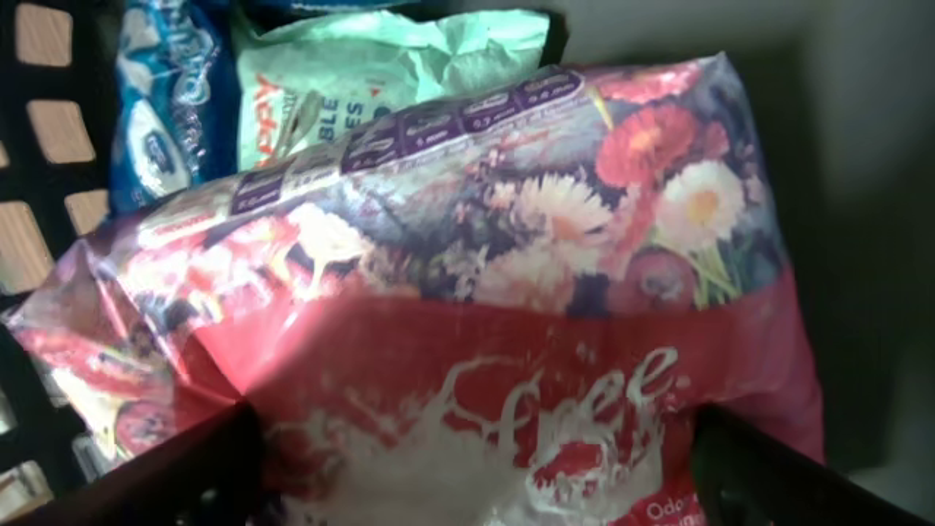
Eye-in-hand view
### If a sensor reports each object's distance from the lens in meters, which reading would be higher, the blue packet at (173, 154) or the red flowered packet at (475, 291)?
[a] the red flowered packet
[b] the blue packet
[b] the blue packet

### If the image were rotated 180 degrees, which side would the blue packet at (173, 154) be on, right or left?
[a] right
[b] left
[a] right

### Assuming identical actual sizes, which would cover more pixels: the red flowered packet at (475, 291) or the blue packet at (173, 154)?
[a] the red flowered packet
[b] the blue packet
[a] the red flowered packet

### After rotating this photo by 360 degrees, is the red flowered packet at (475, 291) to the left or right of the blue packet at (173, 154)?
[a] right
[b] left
[a] right

